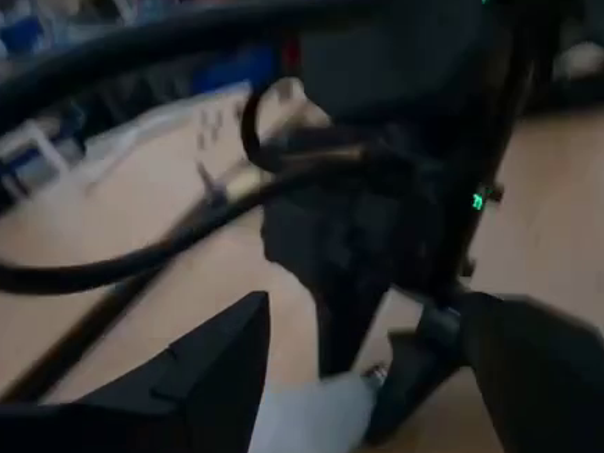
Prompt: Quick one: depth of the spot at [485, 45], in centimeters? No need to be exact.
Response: 13 cm

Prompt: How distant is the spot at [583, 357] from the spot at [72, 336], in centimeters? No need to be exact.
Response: 51 cm

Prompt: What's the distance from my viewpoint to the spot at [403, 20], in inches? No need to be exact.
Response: 5 in

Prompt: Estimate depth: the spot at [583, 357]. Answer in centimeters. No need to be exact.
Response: 7 cm

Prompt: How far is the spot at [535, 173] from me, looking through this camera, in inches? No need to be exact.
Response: 15 in

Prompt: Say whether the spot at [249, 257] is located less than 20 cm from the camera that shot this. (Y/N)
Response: N

